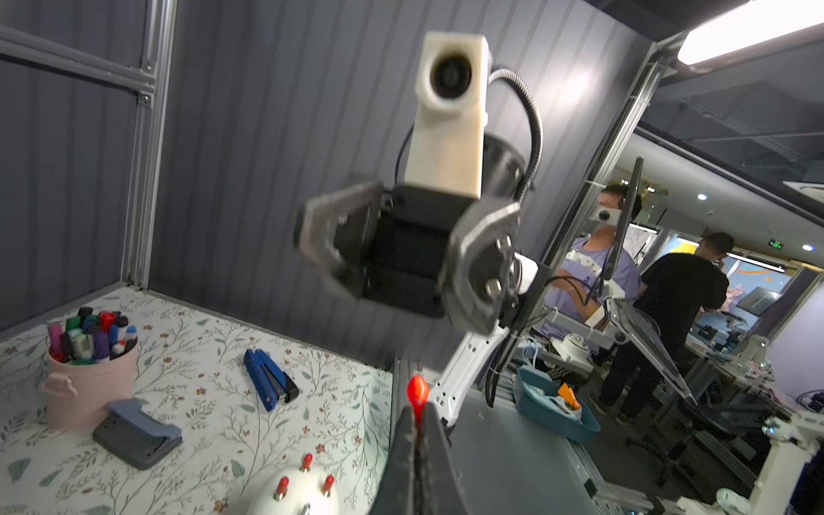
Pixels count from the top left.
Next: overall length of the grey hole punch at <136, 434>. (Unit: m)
0.114 m.
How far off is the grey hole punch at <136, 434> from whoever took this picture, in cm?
43.9 cm.
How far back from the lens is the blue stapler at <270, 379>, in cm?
60.6 cm.
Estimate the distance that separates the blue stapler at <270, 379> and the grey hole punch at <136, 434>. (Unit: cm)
20.8 cm.
